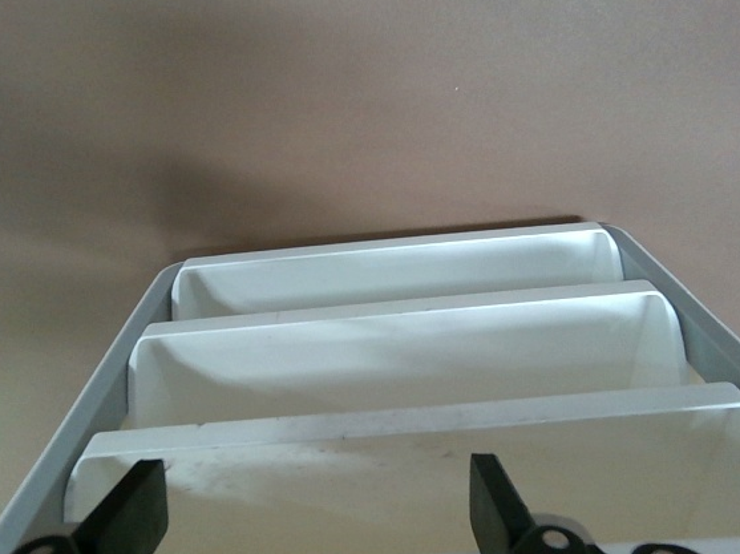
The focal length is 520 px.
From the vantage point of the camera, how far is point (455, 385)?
0.267 m

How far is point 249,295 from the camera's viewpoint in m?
0.313

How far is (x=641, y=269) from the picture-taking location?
273mm

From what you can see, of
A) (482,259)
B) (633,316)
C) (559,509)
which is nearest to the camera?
(559,509)

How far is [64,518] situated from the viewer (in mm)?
180

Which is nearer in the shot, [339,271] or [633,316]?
[633,316]

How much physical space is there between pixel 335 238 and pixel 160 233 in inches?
4.23

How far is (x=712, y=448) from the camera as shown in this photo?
19.1 cm

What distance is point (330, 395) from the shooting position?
269 millimetres

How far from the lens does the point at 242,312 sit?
0.317 metres

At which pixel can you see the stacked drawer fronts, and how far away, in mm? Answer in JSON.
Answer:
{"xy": [403, 347], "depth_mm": 256}

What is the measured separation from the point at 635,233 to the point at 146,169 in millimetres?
297

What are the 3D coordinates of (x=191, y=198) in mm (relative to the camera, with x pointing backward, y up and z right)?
(-299, 46, -105)

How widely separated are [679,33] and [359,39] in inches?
6.42

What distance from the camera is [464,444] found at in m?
0.189

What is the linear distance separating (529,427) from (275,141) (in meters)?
0.196

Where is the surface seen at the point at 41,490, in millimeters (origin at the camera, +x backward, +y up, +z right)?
(-180, -77, -118)

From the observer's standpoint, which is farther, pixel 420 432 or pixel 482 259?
pixel 482 259
